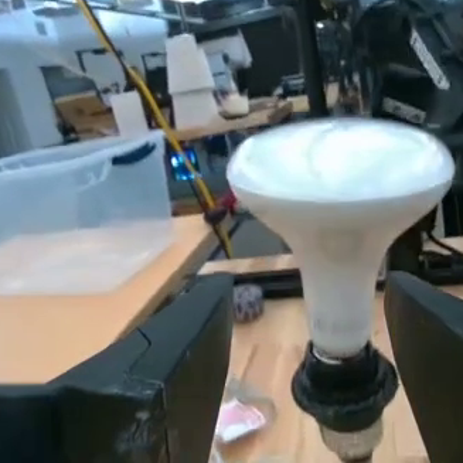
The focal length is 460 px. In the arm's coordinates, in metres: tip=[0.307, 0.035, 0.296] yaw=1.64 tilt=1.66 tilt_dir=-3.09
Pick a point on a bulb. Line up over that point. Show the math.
Bulb: pixel (340, 208)
Where the gripper would land: below the image
Error right in the image ≈ 0.014 m
Error up in the image ≈ 0.060 m
Image right, in the arm's axes = (cos(yaw), sin(yaw)) = (cos(1.64), sin(1.64)) = (-0.069, 0.998)
Image up, in the arm's axes = (-sin(yaw), cos(yaw)) = (-0.998, -0.069)
Move = error right × image right + error up × image up = 0.014 × (-0.069, 0.998) + 0.060 × (-0.998, -0.069) = (-0.061, 0.010) m
Target = tip + move = (0.307, 0.035) + (-0.061, 0.010) = (0.246, 0.045) m
Distance to move = √((-0.061)² + 0.010²) = 0.062 m
Lined up before the move (within 0.02 m)? 0.062 ≥ 0.02, so no
